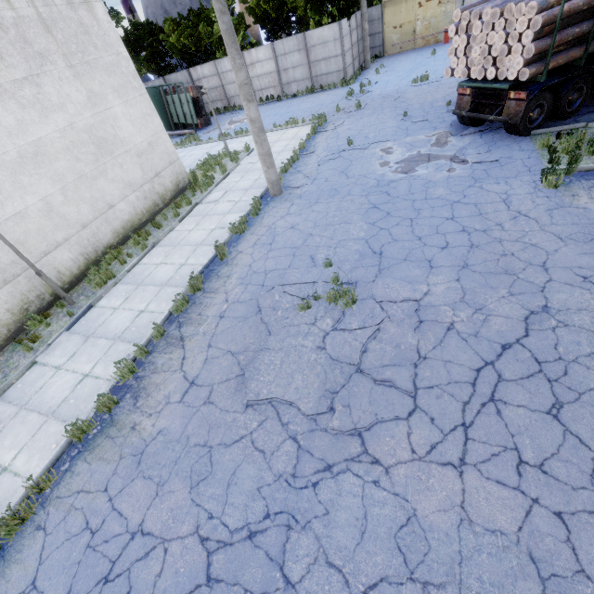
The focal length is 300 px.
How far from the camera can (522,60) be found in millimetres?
8227

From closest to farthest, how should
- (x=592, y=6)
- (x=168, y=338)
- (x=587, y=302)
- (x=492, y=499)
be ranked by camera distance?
(x=492, y=499) → (x=587, y=302) → (x=168, y=338) → (x=592, y=6)

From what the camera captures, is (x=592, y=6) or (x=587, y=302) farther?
(x=592, y=6)

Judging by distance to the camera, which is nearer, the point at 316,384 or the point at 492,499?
the point at 492,499

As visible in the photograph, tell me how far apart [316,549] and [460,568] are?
160 centimetres

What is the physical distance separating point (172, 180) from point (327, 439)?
13.3 metres

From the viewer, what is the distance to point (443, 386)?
15.3 ft

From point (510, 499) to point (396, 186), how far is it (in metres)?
8.63

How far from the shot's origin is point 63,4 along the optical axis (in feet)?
30.5

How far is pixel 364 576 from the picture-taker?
3359 mm

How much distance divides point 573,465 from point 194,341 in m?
6.60

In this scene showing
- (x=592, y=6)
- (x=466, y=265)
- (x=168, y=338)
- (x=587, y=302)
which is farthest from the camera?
(x=592, y=6)

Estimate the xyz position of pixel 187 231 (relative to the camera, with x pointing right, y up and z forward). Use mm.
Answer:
(-4094, 2435, 11055)

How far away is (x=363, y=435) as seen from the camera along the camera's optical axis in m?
4.44

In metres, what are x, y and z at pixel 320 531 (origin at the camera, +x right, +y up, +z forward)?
(0.30, -2.96, 3.75)

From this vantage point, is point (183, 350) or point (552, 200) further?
point (552, 200)

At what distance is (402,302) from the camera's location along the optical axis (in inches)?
241

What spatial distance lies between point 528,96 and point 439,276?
7454mm

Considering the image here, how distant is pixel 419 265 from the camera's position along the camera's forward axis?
675 cm

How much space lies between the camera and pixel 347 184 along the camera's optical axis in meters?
10.6

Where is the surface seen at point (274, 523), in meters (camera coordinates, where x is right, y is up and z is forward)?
(-0.30, -3.00, 3.92)

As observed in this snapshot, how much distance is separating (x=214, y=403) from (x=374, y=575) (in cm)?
340

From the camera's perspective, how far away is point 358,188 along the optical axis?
1018cm
